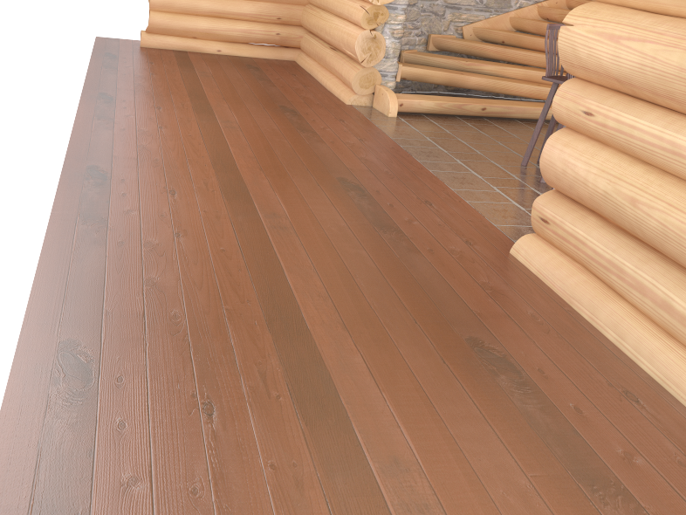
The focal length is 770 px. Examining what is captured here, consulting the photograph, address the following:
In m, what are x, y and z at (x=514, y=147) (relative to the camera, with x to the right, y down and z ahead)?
(1.80, -1.16, 8.16)

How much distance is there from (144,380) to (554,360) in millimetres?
1962

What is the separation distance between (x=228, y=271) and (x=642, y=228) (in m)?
2.20

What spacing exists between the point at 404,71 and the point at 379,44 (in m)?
0.58

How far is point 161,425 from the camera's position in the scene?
2.92 m

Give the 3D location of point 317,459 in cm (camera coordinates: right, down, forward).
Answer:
(-10, 74, 286)

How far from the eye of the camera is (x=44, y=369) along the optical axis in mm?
3161

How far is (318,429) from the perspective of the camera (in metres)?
3.04

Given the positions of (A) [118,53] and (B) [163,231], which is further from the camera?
(A) [118,53]

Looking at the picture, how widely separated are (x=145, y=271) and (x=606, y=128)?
105 inches

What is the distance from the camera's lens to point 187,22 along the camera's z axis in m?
11.2

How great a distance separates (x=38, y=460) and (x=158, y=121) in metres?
5.03

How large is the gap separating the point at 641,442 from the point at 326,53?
315 inches

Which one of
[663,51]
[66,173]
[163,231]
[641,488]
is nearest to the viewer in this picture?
[641,488]

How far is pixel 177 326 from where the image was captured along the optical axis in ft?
11.9

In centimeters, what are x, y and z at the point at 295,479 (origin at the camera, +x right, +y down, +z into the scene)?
(-17, 78, 274)

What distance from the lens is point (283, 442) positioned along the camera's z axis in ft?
9.62

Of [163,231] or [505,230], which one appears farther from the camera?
[505,230]

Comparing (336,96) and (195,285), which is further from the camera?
(336,96)

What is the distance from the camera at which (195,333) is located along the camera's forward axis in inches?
142

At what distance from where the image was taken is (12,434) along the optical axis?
2.76 m

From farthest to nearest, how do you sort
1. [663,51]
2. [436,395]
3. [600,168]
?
[600,168] → [663,51] → [436,395]

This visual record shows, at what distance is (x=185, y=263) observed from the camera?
432 cm
